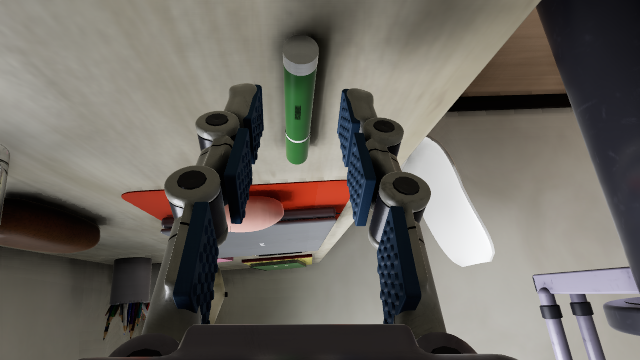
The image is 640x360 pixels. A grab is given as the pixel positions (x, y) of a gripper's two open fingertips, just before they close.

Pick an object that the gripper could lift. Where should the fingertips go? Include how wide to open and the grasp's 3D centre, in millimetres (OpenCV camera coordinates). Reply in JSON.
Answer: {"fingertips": [[266, 110], [327, 108]], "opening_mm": 37, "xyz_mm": [-14, -43, 207]}

